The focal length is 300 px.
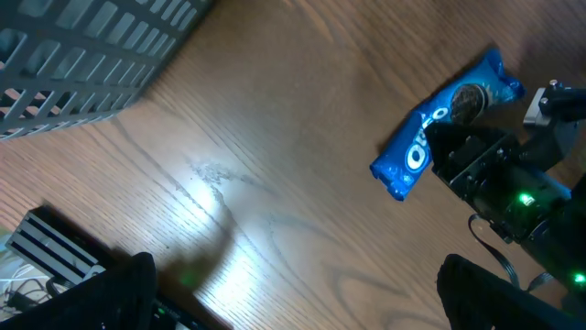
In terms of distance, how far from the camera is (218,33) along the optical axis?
34.5 centimetres

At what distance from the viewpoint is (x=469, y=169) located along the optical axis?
25.1 cm

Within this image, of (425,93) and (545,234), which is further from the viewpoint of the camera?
(425,93)

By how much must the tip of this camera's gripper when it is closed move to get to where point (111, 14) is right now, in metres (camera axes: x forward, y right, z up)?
(0.096, -0.119, 0.132)

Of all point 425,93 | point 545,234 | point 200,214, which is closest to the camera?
point 545,234

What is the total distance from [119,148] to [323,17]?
0.961ft

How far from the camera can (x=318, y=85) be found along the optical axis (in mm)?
353

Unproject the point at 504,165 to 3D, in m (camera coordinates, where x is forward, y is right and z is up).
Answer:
(0.245, 0.175, 0.000)

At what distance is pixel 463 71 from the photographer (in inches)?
13.67

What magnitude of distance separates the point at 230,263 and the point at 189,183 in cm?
11.7

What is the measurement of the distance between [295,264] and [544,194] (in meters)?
0.274

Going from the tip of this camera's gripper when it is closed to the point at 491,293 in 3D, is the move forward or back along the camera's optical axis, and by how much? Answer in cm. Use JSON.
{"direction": "back", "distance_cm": 2.3}

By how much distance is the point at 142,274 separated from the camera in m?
0.093

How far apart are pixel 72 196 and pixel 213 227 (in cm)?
18.6

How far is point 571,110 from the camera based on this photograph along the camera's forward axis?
244 millimetres

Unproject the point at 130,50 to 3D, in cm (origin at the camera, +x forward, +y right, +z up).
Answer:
(24.5, -13.7, 9.5)

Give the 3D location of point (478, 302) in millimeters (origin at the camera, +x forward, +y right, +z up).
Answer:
(77, 48, -36)

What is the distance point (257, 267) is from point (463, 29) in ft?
1.256

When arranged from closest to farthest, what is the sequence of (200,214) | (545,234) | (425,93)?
(545,234), (425,93), (200,214)

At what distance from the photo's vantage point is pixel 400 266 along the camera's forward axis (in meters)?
0.389

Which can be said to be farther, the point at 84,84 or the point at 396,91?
the point at 396,91

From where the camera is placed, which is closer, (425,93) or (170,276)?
(425,93)

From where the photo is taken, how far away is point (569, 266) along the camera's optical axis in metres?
0.193

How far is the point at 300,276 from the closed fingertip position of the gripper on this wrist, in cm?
31.8

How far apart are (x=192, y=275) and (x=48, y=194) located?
212mm

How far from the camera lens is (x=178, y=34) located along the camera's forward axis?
0.302 m

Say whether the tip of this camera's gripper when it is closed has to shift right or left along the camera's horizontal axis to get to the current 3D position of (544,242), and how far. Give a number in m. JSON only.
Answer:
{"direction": "right", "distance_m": 0.177}
